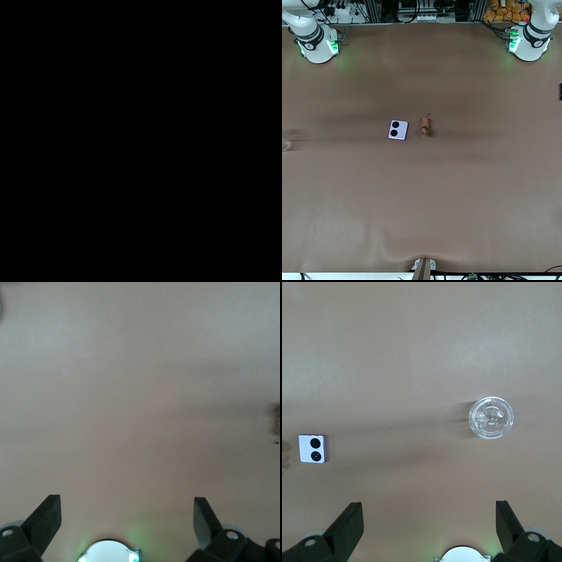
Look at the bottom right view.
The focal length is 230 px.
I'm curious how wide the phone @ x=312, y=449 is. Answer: 8.0 centimeters
